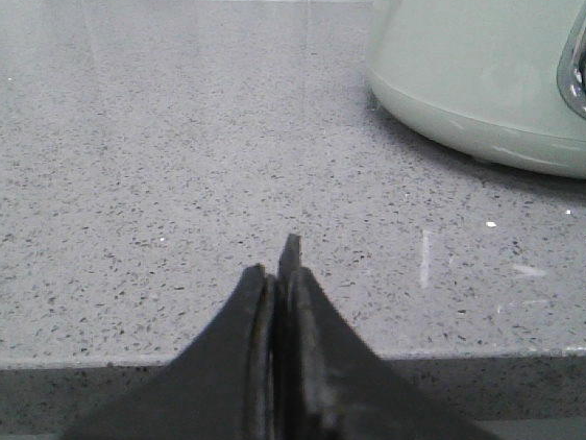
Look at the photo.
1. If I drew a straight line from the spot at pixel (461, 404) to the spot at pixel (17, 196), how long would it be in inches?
9.1
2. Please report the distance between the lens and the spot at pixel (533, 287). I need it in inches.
8.5
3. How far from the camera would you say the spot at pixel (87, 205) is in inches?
10.2
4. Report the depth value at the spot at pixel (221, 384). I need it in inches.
2.8
